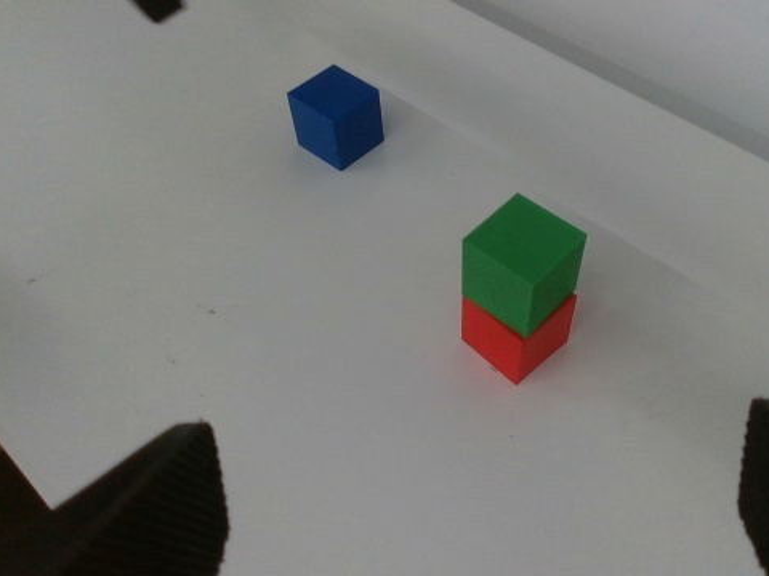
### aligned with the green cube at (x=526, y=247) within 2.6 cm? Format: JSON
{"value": false}

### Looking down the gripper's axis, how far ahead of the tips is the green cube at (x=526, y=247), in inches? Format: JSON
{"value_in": 11}

